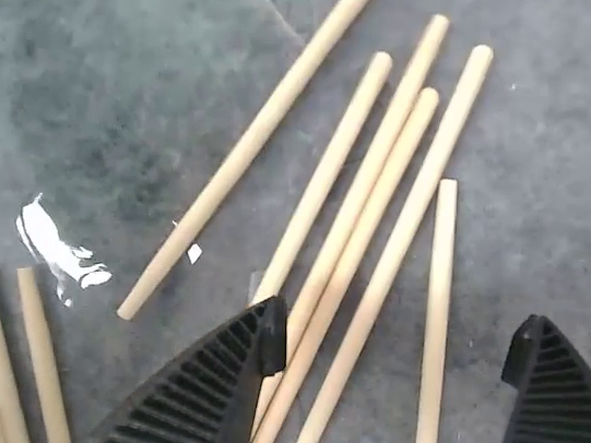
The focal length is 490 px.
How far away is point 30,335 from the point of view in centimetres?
15.0

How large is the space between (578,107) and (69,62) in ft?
0.470

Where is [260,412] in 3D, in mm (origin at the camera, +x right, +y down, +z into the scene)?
(-10, 56, 144)

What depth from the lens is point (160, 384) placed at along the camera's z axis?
3.69 inches

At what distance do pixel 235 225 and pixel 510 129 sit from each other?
8.2cm

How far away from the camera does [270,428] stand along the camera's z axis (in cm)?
14.3

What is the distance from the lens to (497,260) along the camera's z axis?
13.6 centimetres

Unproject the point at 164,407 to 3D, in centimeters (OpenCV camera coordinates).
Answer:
(-2.4, 3.4, 9.0)

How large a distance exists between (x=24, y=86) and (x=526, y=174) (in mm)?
145

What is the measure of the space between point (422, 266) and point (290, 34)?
0.075m

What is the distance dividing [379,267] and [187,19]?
88mm

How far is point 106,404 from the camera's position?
0.150m

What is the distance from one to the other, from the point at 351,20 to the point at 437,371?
0.101 metres

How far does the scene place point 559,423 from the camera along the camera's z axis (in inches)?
3.28

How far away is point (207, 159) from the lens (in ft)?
0.472

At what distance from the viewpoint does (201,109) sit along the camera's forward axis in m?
0.143

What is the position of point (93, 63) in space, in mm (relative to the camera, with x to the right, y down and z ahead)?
(-57, -45, 146)

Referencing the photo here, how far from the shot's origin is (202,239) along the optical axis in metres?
0.145
